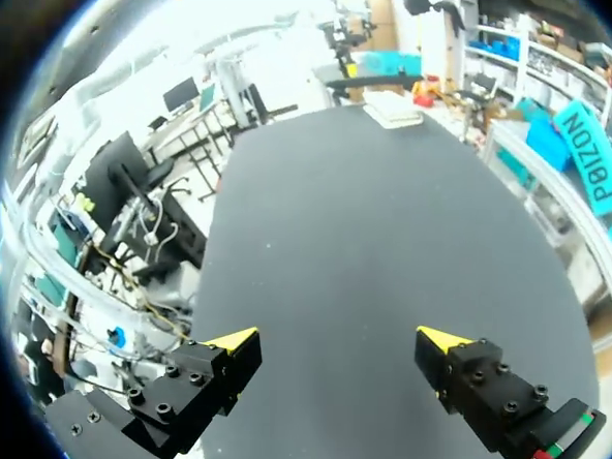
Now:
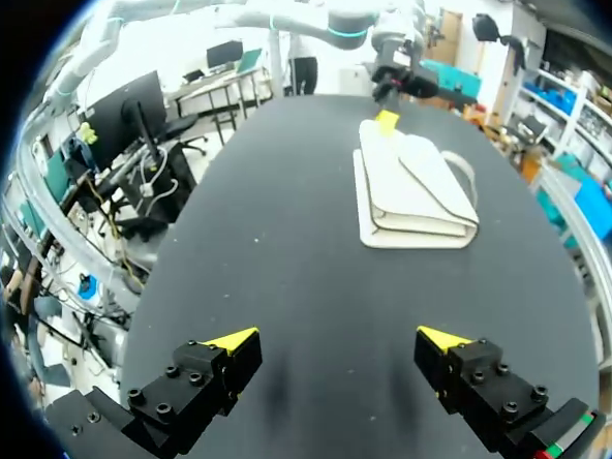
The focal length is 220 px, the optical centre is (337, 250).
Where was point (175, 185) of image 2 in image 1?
[175, 228]
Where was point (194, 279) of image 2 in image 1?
[234, 280]
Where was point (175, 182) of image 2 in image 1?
[174, 225]
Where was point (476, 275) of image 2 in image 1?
[418, 227]
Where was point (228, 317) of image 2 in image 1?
[263, 293]
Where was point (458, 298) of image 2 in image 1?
[406, 245]
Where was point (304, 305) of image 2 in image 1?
[307, 272]
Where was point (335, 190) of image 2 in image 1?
[310, 198]
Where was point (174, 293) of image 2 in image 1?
[221, 293]
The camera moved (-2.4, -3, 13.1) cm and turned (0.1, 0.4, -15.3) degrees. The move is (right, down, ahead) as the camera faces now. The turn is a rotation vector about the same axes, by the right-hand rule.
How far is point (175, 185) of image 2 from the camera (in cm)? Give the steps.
Match in image 1: (175, 228)
Lens distortion: too large to triangulate
Depth by eye ≈ 93.0 cm
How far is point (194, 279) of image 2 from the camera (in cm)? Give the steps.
Match in image 1: (234, 280)
Lens distortion: too large to triangulate
Depth by eye ≈ 20.7 cm
